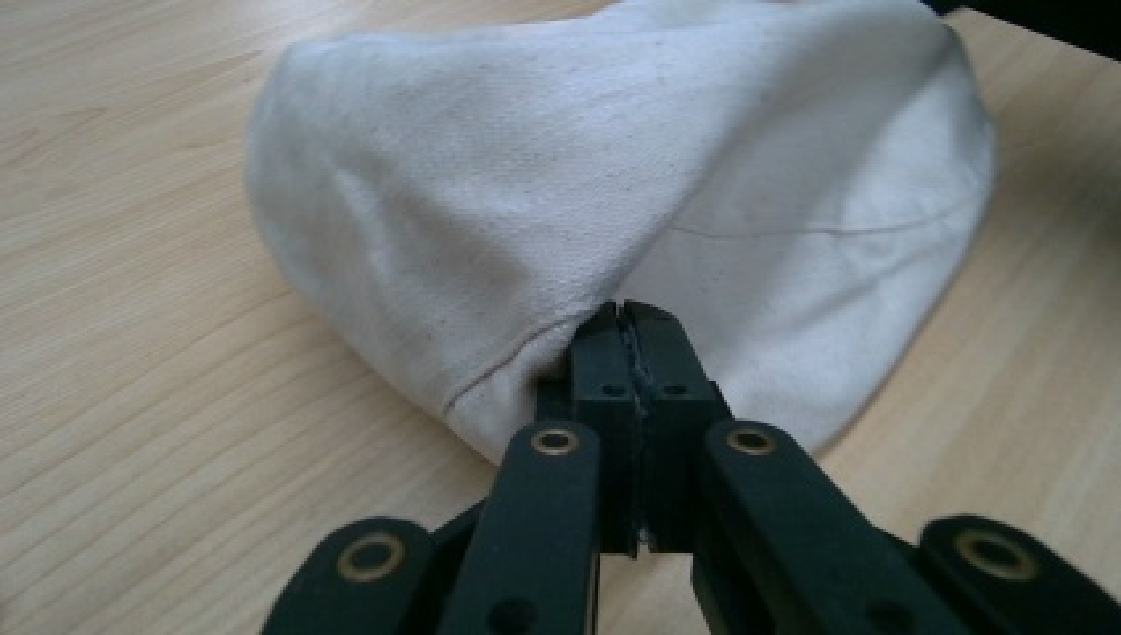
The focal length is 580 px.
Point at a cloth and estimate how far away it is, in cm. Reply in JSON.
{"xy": [707, 157], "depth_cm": 10.5}
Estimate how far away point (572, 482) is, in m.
0.065
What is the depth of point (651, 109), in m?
0.101
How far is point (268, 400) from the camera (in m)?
0.165
